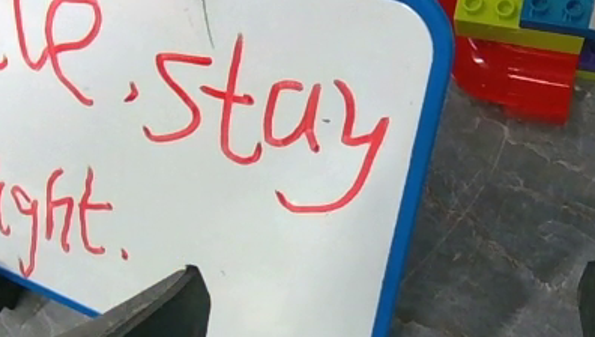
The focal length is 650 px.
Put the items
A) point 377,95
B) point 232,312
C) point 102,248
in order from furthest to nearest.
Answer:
1. point 102,248
2. point 232,312
3. point 377,95

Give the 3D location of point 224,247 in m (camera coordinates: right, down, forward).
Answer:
(-0.030, 0.034, 0.282)

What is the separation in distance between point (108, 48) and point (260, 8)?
0.237 feet

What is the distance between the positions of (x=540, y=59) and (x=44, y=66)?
0.746ft

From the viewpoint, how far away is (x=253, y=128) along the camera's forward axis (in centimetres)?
24.6

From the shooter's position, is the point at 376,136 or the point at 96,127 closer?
the point at 376,136

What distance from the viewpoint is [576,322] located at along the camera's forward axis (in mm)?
305

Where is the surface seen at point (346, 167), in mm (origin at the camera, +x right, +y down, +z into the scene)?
(18, 0, 233)

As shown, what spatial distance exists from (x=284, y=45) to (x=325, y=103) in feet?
0.08

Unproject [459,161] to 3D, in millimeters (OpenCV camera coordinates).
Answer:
(87, -4, 343)

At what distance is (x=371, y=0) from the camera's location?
201 mm

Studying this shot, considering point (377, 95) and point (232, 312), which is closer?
point (377, 95)

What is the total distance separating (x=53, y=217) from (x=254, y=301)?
111mm

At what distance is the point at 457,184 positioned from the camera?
13.41 inches

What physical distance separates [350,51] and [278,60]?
0.092 feet

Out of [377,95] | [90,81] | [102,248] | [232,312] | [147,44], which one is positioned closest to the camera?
[377,95]

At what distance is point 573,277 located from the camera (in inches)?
12.26

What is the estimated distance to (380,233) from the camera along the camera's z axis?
238 millimetres

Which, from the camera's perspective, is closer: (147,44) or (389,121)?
(389,121)

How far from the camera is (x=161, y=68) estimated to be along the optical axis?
0.26 metres

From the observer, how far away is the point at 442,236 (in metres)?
0.34

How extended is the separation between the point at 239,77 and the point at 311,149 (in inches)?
1.41

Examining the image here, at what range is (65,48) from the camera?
0.903 feet
